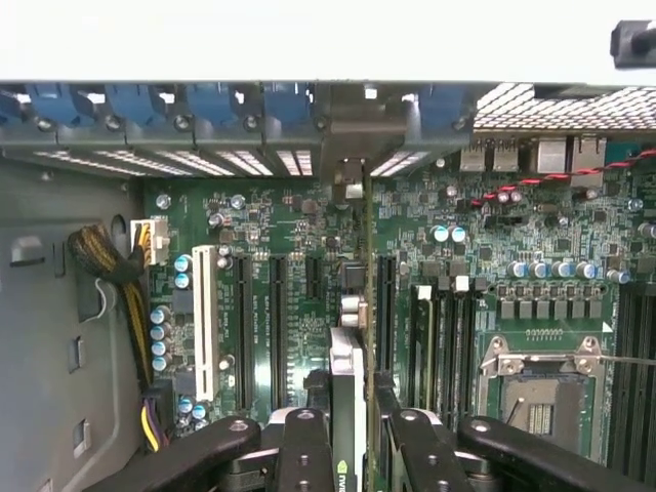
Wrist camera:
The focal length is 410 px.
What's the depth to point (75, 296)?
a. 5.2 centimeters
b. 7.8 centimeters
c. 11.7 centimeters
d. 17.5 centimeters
d
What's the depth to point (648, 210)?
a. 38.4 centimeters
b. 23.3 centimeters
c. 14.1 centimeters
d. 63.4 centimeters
b
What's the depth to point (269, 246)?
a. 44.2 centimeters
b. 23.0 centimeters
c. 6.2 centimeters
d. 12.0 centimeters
b
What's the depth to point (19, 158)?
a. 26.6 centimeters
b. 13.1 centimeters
b
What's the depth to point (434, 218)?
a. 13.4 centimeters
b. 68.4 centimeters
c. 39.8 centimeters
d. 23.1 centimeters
d
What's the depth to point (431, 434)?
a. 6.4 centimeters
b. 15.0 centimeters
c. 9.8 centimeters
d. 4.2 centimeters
c
